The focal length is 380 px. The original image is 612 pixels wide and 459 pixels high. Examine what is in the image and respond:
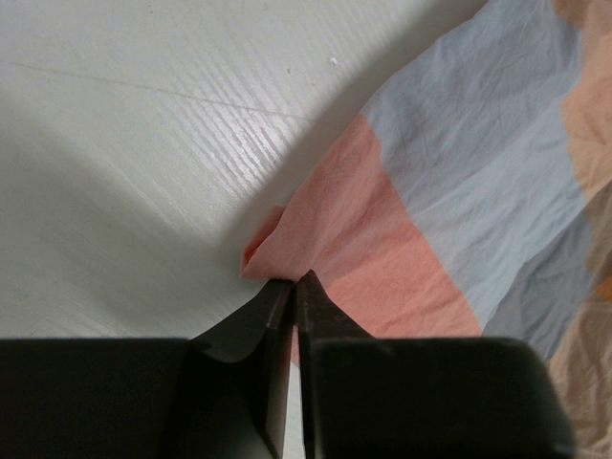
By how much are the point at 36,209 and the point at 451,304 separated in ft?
0.597

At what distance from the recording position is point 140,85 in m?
0.111

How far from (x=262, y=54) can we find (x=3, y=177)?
8.6 centimetres

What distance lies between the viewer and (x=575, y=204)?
0.218 m

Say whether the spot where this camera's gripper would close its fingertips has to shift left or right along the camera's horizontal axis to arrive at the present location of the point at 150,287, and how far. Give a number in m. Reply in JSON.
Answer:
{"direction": "left", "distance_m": 0.049}

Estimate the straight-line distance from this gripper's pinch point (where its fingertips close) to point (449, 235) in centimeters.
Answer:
8.0

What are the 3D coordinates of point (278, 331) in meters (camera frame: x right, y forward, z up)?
(-0.007, 0.089, -0.023)

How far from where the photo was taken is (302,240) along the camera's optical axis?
140mm

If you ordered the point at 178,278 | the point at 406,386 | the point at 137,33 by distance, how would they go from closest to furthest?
1. the point at 406,386
2. the point at 137,33
3. the point at 178,278

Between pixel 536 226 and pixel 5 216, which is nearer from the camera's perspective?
pixel 5 216

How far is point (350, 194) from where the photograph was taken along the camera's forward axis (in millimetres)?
146

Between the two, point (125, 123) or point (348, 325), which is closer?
point (348, 325)

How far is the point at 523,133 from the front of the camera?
0.581 ft

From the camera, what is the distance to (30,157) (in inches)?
4.05

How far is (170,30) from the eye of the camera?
11.1cm

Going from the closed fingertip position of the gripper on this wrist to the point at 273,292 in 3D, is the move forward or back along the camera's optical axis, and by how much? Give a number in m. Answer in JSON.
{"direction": "back", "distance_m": 0.037}

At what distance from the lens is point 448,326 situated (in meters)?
0.199

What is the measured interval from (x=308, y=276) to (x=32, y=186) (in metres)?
0.087

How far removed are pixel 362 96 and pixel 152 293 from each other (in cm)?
11.0

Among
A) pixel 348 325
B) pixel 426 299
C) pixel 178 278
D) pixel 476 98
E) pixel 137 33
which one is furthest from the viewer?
pixel 426 299

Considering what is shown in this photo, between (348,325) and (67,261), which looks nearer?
(348,325)

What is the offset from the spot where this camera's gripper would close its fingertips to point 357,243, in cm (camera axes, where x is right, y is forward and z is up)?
(2.6, 0.4, 1.3)

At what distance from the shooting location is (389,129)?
0.490 ft

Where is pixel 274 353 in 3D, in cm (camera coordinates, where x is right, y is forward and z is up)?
(-0.7, 8.2, -2.6)

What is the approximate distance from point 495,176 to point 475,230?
0.091ft

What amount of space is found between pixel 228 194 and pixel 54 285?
0.061 metres

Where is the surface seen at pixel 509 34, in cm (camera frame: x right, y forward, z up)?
(8.7, 16.1, 8.7)
